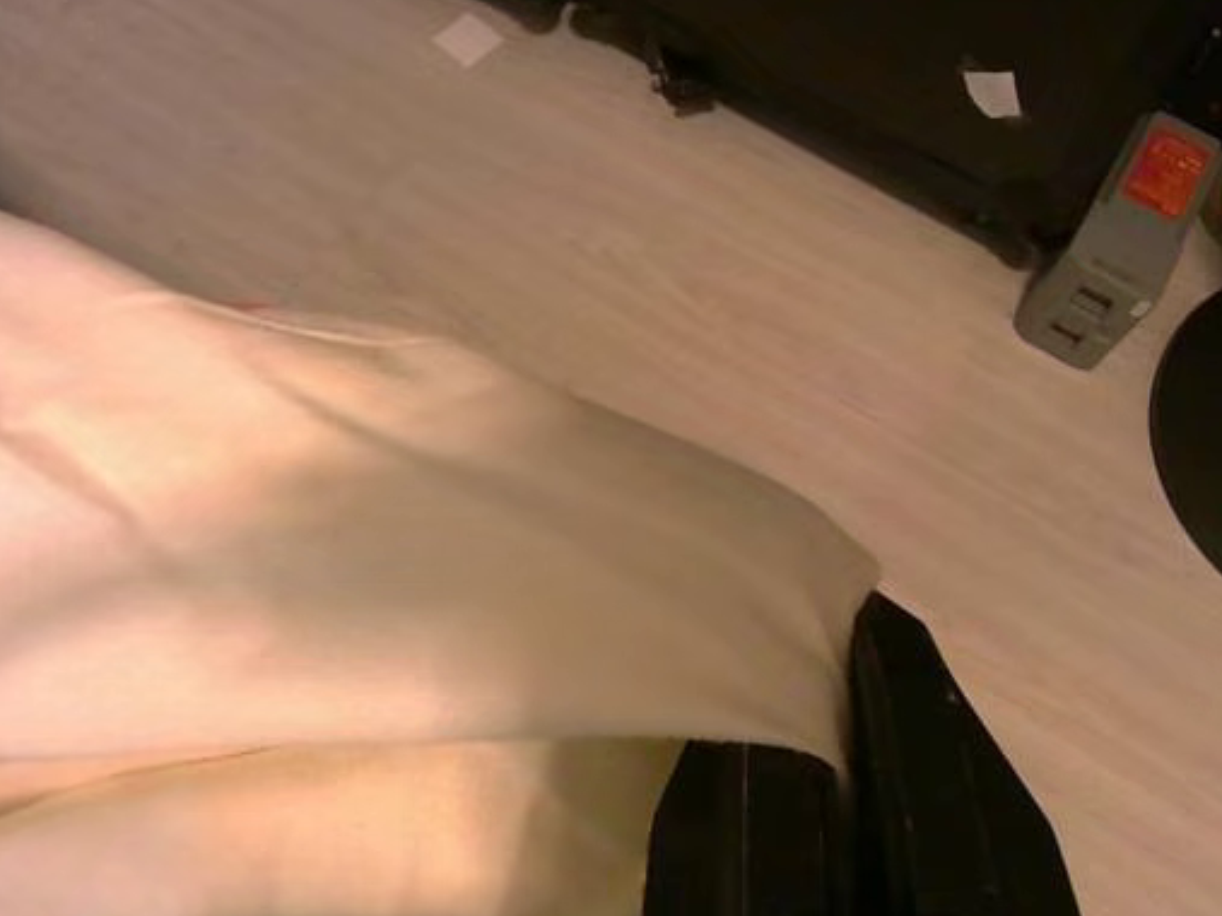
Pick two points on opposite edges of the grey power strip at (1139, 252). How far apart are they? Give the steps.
True span ~ 7.2 cm
Opposite edges: (1086, 217), (1170, 273)
Span in the image = sqrt((1170 - 1086)**2 + (273 - 217)**2) = 101 px
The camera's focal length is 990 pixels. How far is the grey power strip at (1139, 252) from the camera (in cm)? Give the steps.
Distance from the camera = focal length * true span / span in the image = 990 * 7.2 / 101 = 70.6 cm
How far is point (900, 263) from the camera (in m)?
0.852
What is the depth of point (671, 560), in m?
0.086
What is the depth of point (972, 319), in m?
0.836
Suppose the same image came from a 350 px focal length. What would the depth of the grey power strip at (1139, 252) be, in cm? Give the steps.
Distance from the camera = focal length * true span / span in the image = 350 * 7.2 / 101 = 25.0 cm
